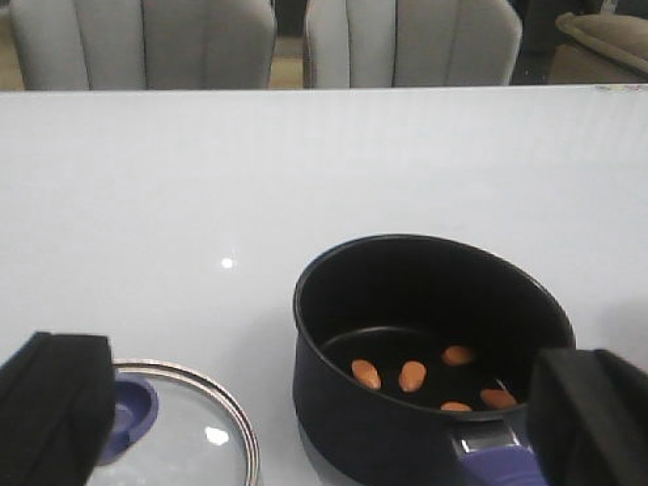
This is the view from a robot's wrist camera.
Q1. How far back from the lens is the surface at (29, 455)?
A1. Maybe 7 centimetres.

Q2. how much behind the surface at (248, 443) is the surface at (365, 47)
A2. Estimated 92 centimetres.

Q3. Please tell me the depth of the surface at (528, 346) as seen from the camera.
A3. Estimated at 42 centimetres.

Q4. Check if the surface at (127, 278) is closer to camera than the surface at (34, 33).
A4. yes

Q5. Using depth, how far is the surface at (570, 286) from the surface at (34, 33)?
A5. Somewhere around 96 centimetres.

